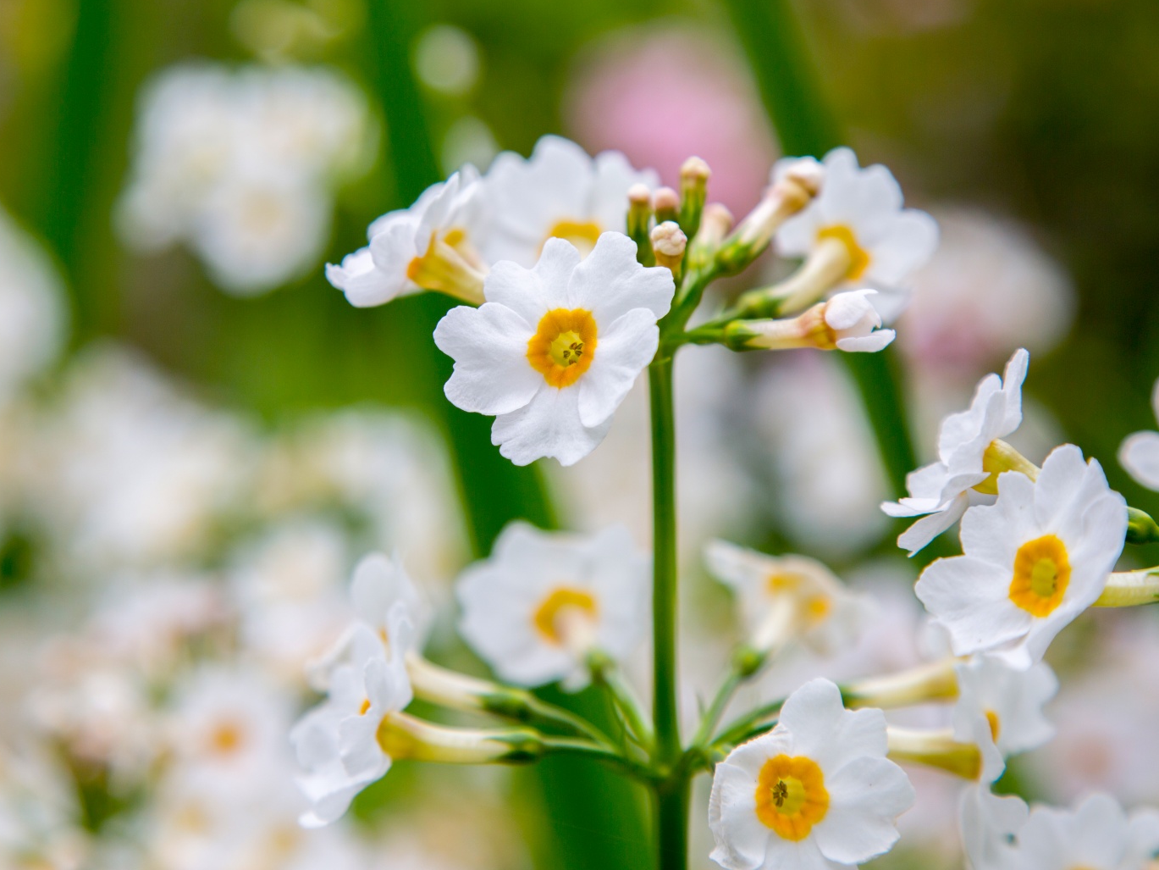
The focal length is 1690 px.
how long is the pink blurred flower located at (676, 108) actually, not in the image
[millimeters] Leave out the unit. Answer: 45
